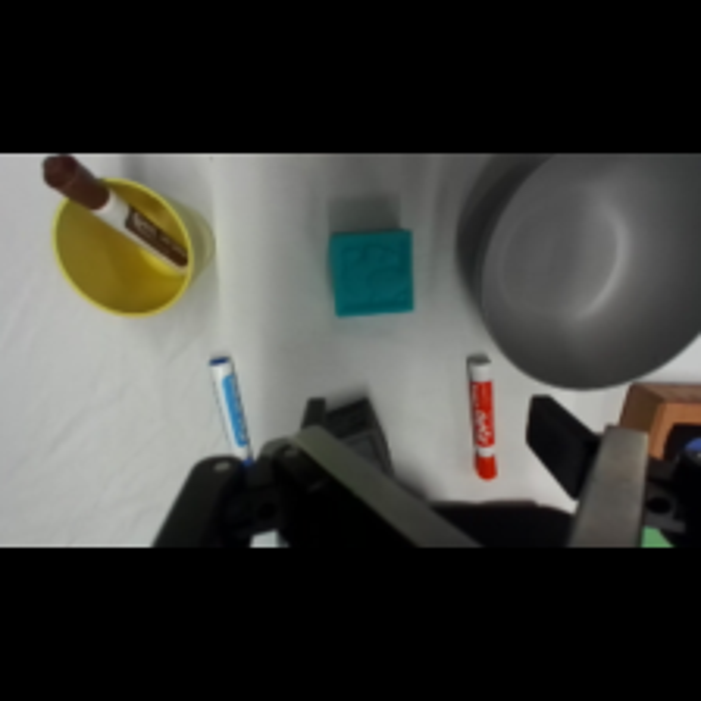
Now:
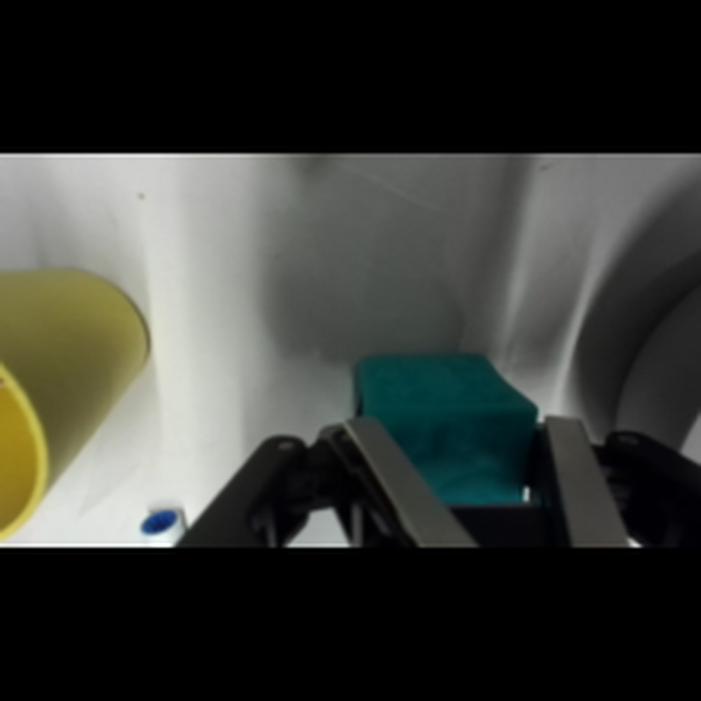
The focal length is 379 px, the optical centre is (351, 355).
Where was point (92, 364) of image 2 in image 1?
[199, 237]
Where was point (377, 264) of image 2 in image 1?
[340, 195]
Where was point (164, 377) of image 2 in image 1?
[221, 267]
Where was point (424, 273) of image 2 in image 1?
[367, 199]
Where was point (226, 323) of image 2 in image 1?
[257, 233]
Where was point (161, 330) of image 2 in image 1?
[220, 238]
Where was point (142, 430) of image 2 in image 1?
[208, 303]
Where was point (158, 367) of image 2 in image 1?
[218, 261]
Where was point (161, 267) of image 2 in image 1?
[221, 200]
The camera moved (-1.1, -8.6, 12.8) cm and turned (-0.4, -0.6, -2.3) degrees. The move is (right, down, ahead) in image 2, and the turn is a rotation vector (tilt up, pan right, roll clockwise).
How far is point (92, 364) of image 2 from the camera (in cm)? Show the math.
Same point in image 1: (199, 237)
Lens distortion: small
Corrected for the turn = (199, 237) rotated by (0.4, 0.6, 2.3) degrees = (208, 229)
Parallax in y = 229 - 364 = -135 px
Pixels from centre = 229 - 355 = -126 px
Depth = (focal length · move down - pixels from centre · move ahead) / parallax = (379 · (-8.6) - (-126) · 12.8) / (-135) = (-3259.4 - (-1612.8)) / (-135) = -1646.6 / (-135) = 12.2 cm
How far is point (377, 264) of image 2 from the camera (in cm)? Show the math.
Same point in image 1: (340, 195)
Lens distortion: small
Corrected for the turn = (340, 195) rotated by (0.4, 0.6, 2.3) degrees = (350, 192)
Parallax in y = 192 - 264 = -72 px
Pixels from centre = 192 - 355 = -163 px
Depth = (focal length · move down - pixels from centre · move ahead) / parallax = (379 · (-8.6) - (-163) · 12.8) / (-72) = (-3259.4 - (-2086.4)) / (-72) = -1173 / (-72) = 16.3 cm
